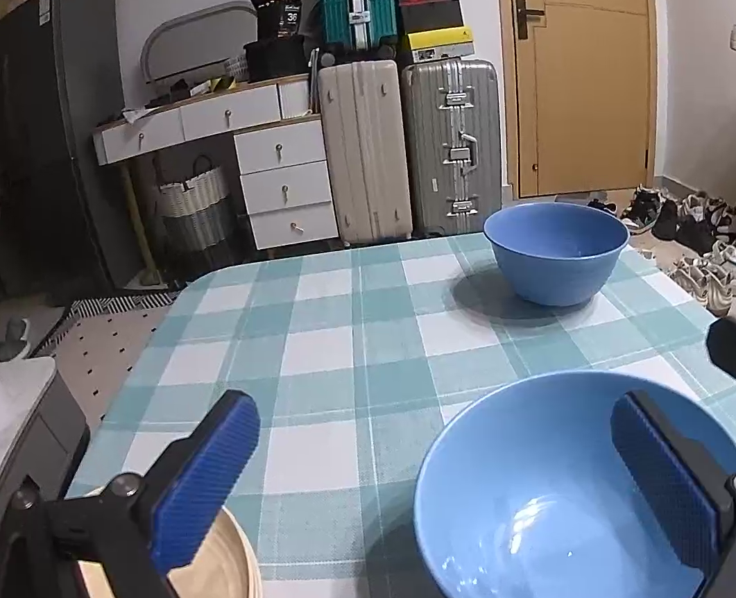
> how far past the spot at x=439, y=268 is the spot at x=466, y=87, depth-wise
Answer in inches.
31.3 inches.
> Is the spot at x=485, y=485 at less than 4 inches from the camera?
No.
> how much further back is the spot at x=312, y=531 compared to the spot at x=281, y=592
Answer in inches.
1.6 inches.
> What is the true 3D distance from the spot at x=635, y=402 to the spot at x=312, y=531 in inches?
9.8 inches.
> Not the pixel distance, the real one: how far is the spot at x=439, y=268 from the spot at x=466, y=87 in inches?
43.2 inches.
